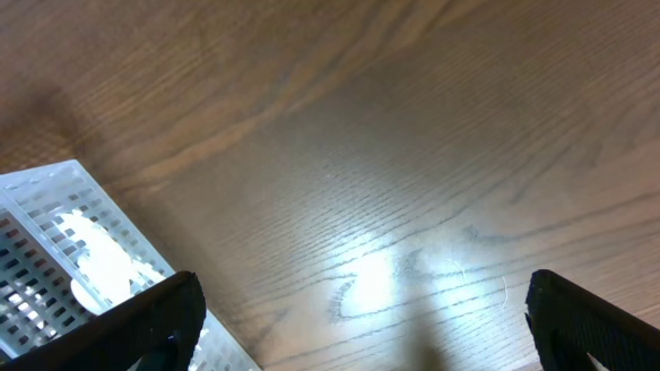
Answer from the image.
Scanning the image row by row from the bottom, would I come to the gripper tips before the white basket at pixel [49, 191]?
yes

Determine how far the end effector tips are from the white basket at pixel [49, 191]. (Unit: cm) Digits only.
35.7

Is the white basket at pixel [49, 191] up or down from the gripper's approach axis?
down

